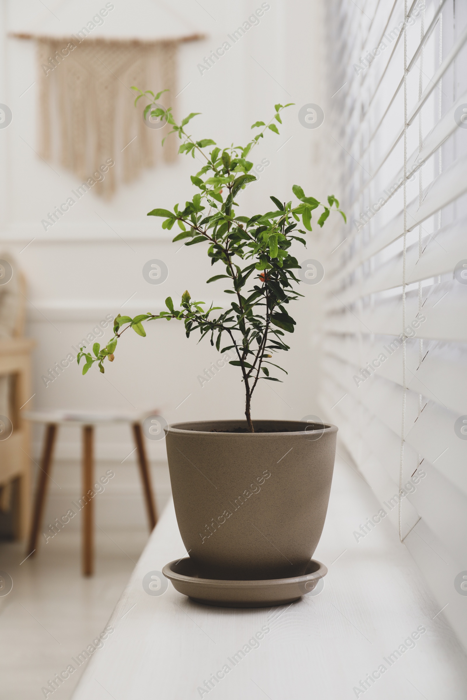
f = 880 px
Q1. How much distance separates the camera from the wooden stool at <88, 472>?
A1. About 2.39m.

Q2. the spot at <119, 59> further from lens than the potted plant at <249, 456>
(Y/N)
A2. Y.

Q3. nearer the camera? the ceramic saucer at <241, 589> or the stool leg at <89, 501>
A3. The ceramic saucer.

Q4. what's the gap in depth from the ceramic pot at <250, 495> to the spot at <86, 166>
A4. About 1.87m.

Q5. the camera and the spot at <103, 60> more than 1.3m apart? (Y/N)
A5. Y.

